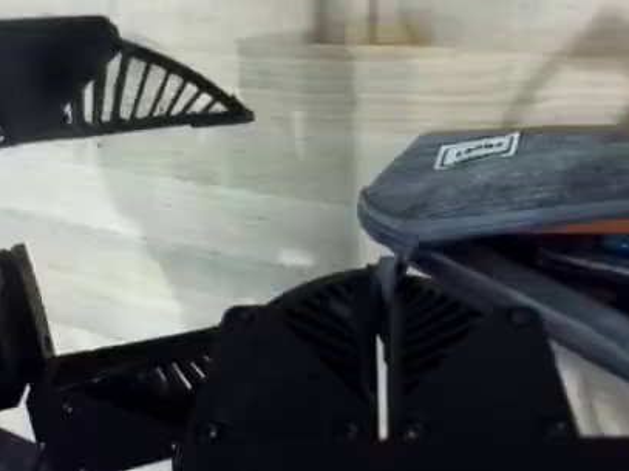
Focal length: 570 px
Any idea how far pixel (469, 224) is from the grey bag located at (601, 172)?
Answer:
~5.2 cm.
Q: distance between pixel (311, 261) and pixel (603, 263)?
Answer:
~17.6 cm.
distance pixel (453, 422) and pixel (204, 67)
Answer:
~30.8 cm.
